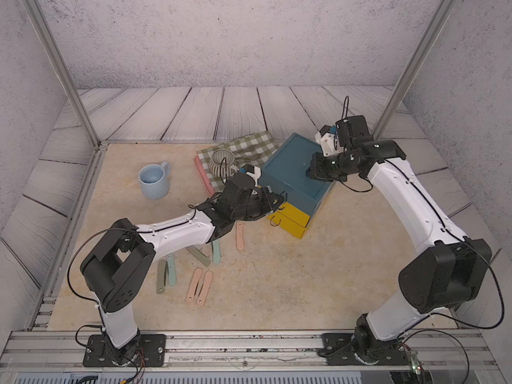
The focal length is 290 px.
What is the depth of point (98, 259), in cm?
49.4
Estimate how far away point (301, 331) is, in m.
0.776
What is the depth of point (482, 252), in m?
0.436
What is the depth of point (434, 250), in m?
0.438
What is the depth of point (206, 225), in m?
0.611
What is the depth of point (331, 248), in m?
0.932
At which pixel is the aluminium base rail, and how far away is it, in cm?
(454, 350), 76.0 cm
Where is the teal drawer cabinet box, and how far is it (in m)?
(290, 164), 0.868 m
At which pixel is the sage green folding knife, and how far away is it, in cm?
(162, 264), 89.2 cm
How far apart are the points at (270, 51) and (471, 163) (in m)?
0.657
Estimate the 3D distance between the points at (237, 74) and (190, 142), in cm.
35.7
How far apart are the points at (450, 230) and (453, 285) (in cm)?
8.7
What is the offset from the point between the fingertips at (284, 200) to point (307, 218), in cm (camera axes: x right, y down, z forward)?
7.0, 5.5, 1.8
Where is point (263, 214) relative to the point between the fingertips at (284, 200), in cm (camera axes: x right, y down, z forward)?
-6.9, 2.7, -7.2
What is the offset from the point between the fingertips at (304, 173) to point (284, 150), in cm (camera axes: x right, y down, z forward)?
-4.3, -6.8, 6.6
